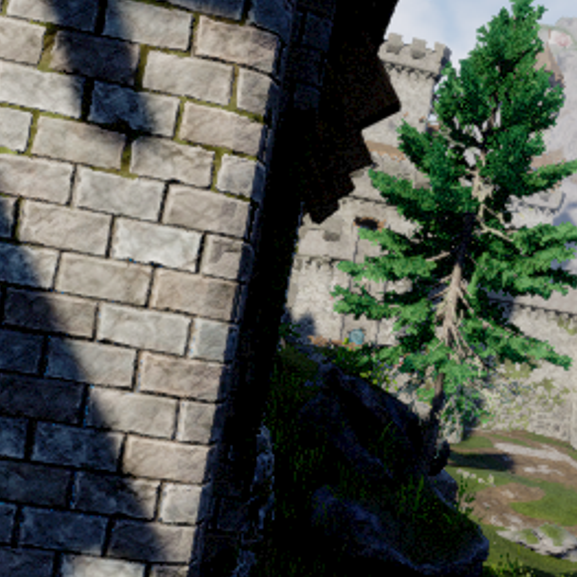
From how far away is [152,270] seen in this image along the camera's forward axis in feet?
10.5

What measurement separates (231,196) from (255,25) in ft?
2.50

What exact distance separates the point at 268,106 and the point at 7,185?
118 centimetres

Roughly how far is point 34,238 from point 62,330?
0.41m

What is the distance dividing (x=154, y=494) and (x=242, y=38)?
2.06m

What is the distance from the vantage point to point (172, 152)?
10.5ft

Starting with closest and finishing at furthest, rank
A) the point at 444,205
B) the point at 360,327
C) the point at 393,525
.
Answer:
the point at 393,525 → the point at 444,205 → the point at 360,327

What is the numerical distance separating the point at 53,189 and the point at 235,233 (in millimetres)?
793

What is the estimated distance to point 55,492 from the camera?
10.3ft

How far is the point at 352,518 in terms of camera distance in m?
10.7

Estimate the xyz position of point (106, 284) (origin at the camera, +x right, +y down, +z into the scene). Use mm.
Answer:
(-781, -7, 3184)

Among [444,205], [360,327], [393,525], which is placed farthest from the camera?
[360,327]

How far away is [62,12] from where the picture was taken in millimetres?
3226

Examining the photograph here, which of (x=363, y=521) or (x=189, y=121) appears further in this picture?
(x=363, y=521)

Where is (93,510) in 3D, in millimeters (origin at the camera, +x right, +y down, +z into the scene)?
(-851, 989, 3144)

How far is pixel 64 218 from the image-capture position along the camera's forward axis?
319 centimetres

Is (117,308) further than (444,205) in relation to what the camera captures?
No

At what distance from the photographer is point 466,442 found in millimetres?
60152

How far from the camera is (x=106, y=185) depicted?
3.20 meters

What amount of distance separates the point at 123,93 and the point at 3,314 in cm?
109

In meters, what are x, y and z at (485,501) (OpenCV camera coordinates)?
(11.53, 12.41, 39.00)

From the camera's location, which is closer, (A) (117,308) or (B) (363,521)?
(A) (117,308)

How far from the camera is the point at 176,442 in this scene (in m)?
3.16
